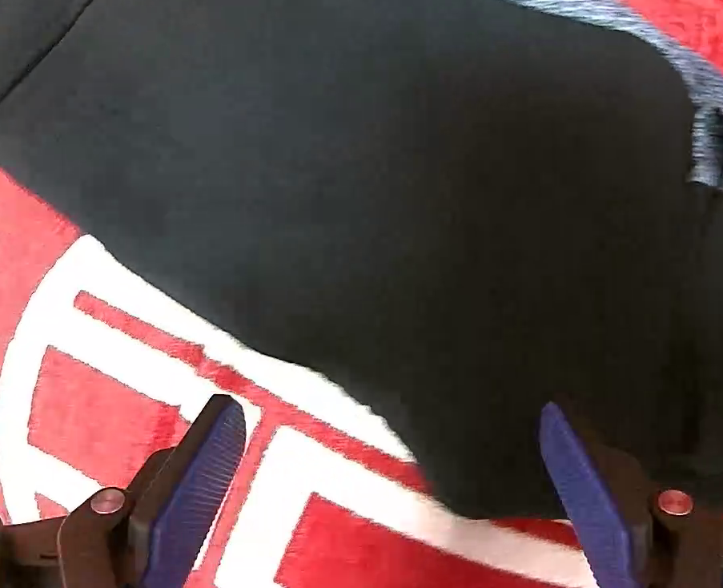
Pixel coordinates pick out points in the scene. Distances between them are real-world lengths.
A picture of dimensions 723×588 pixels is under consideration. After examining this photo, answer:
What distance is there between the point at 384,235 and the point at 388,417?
0.200 feet

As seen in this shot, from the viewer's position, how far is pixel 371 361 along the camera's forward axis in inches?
6.28

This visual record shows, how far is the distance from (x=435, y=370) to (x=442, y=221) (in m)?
0.05

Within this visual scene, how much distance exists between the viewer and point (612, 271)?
0.16 m

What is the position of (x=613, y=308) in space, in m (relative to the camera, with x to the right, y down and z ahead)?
(0.089, 0.006, 0.158)

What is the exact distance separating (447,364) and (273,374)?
0.06m

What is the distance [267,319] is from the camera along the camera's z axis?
0.16 m

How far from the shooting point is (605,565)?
66 mm

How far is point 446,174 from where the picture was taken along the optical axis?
6.54 inches

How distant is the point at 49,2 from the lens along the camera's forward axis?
0.469 feet

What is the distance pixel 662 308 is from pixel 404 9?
0.494 ft

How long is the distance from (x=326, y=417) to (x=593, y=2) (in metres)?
0.20

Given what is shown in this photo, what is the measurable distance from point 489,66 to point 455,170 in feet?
0.15

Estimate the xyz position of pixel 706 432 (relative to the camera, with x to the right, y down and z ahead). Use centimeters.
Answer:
(12.3, 5.2, 14.1)

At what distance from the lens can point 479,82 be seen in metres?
0.17

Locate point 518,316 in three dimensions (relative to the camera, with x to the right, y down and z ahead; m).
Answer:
(0.052, 0.008, 0.159)

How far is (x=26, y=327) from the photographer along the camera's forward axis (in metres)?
0.16

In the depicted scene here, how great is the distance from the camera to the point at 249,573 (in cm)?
15.5
